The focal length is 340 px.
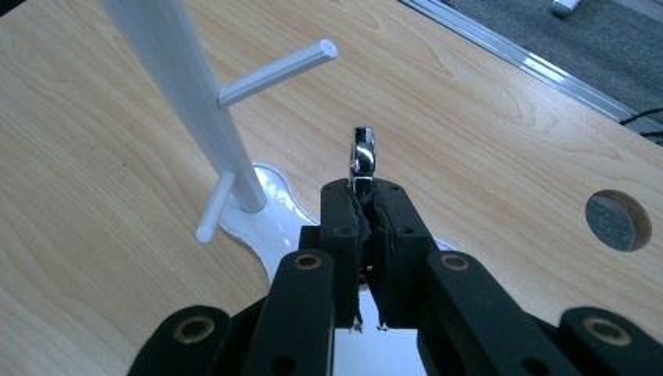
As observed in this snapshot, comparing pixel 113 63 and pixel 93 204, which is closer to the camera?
pixel 93 204

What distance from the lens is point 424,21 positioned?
0.333 metres

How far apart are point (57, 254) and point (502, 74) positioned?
39.7 cm

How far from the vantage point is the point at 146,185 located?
26.8cm

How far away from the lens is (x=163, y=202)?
10.36 inches

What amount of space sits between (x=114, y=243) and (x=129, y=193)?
40mm

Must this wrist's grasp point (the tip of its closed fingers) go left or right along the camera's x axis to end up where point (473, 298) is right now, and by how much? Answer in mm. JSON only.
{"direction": "right", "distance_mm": 16}

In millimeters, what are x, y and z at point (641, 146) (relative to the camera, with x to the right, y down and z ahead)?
(265, -35, 288)

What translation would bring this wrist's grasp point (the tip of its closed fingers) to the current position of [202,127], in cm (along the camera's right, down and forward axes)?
(-6.2, -3.1, 2.8)

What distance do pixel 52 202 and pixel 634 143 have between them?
0.480 m

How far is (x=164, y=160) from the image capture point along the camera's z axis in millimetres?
276

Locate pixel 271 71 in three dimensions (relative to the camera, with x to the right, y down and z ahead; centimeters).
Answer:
(-2.1, -4.0, 11.8)

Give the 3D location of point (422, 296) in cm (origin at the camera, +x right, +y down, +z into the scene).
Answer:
(2.1, 2.5, 7.7)

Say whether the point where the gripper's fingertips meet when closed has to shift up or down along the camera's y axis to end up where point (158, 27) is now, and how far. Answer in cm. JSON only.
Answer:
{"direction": "up", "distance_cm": 5.1}

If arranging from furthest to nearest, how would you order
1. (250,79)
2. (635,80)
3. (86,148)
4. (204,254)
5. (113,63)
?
(635,80), (113,63), (86,148), (204,254), (250,79)

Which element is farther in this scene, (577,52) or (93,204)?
(577,52)

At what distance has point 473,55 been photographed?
320mm

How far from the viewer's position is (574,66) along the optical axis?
3.708 ft

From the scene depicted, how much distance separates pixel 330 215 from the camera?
89 mm

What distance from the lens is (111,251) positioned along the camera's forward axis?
24.9cm

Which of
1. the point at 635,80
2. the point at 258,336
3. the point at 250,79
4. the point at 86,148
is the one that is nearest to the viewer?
the point at 258,336

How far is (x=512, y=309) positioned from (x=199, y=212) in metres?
0.242

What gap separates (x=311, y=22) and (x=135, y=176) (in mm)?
213

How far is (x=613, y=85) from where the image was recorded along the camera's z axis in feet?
3.629

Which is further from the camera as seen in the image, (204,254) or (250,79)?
(204,254)

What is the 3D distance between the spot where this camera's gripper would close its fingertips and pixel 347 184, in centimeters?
0.9

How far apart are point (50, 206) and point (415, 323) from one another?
29.8 centimetres
